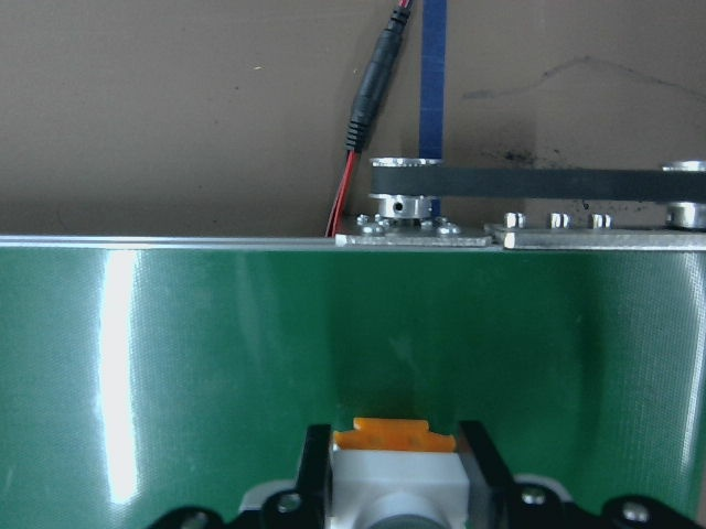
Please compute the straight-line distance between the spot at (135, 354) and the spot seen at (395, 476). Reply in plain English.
Straight line: 9 cm.
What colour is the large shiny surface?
The large shiny surface is green.
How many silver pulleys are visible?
Two pulleys.
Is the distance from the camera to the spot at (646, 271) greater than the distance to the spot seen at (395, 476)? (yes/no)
Yes
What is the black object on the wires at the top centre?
It is a black cable connector with red and black wires.
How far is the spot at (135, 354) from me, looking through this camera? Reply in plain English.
The depth is 16 cm.
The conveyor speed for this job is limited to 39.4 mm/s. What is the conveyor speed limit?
The conveyor speed limit is 39.4 mm/s.
